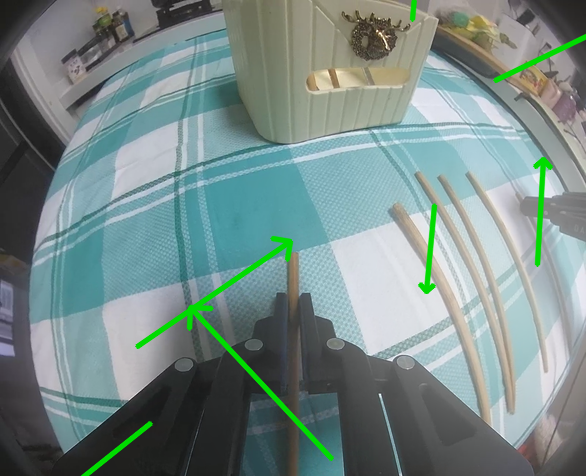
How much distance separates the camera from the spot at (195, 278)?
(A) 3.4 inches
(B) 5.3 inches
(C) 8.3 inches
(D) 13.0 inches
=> (B) 5.3 inches
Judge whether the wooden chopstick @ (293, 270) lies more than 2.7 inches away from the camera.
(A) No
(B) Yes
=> (B) Yes
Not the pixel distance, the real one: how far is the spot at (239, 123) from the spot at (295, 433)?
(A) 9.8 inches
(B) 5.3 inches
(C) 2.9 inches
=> (A) 9.8 inches
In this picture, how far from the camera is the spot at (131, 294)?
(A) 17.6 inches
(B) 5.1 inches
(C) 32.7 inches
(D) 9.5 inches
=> (B) 5.1 inches
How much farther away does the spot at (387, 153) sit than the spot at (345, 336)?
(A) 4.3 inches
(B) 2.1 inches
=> (B) 2.1 inches
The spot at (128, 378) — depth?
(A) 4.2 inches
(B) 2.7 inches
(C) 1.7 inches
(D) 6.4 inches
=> (A) 4.2 inches
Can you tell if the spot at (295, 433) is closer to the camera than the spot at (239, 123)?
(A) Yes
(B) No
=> (A) Yes
